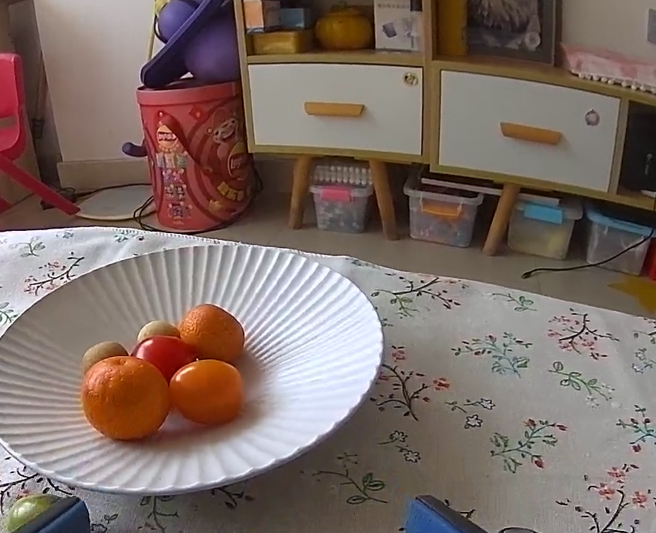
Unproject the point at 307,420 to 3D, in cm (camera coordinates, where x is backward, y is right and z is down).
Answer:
(-23.1, -0.8, 6.5)

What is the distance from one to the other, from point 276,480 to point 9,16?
1.764 metres

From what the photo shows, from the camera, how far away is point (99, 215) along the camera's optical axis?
54.69 inches

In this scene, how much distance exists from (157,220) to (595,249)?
40.69 inches

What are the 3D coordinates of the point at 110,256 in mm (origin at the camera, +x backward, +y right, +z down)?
(-430, -174, -12)

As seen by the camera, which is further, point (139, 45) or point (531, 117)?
point (139, 45)

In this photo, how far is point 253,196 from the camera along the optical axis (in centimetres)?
137.4

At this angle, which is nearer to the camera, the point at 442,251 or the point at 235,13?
the point at 235,13

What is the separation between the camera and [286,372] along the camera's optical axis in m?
0.286

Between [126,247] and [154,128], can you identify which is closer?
[126,247]

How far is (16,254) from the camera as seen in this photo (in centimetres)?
42.6

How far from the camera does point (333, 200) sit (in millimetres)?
1241

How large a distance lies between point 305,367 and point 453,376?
3.67 inches

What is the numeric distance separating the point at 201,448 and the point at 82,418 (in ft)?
0.223

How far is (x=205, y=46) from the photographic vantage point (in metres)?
1.140

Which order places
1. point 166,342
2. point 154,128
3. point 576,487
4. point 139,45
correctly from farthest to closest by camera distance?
point 139,45
point 154,128
point 166,342
point 576,487

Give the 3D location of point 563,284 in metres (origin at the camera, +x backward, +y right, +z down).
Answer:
(-1.095, 0.491, 0.020)

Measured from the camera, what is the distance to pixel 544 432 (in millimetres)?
275

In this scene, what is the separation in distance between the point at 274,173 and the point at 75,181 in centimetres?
70.9

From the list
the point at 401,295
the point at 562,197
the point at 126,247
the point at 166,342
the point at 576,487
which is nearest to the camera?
the point at 576,487

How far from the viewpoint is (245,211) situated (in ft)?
4.472

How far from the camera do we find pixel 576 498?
9.23 inches

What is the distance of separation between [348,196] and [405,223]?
14.5cm
